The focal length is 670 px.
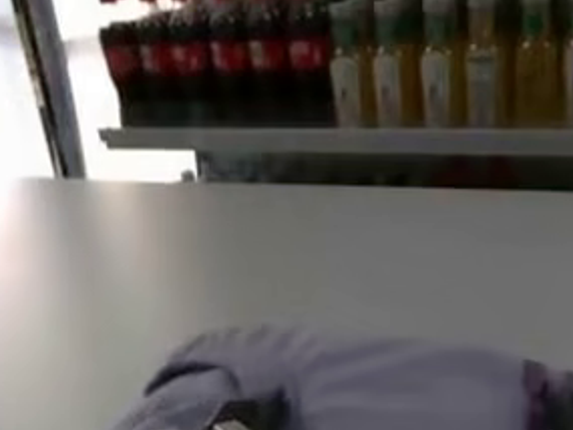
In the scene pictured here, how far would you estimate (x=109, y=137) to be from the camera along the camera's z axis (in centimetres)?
131.3

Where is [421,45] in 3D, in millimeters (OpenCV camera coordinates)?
(213, -265, 1043)

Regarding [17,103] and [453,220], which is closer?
[453,220]

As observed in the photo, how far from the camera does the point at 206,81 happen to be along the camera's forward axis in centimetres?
119.8

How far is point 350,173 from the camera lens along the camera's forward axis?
4.390 ft

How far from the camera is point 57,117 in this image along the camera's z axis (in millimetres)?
1250

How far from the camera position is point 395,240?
16.58 inches

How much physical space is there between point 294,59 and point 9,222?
25.41 inches

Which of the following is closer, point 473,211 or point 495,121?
point 473,211

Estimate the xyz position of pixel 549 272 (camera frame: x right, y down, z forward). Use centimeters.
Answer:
(14.6, 3.1, 35.1)

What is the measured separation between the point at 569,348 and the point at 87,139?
2049 millimetres

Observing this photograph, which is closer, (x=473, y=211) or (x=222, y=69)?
(x=473, y=211)

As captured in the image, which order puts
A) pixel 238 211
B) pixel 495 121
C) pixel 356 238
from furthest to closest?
pixel 495 121 → pixel 238 211 → pixel 356 238

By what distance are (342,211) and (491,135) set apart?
57.4 cm

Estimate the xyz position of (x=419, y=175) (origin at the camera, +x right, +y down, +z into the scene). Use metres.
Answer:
(0.254, -0.074, 1.252)

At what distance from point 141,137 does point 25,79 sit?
1114 millimetres

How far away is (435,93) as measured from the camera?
1.021m

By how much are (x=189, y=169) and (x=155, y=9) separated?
17.00 inches

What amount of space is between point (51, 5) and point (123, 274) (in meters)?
1.834

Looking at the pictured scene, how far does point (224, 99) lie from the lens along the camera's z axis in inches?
47.08

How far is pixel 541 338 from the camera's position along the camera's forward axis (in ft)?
0.949

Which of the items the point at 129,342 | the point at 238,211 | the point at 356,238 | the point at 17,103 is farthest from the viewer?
the point at 17,103

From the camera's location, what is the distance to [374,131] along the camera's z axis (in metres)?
1.059
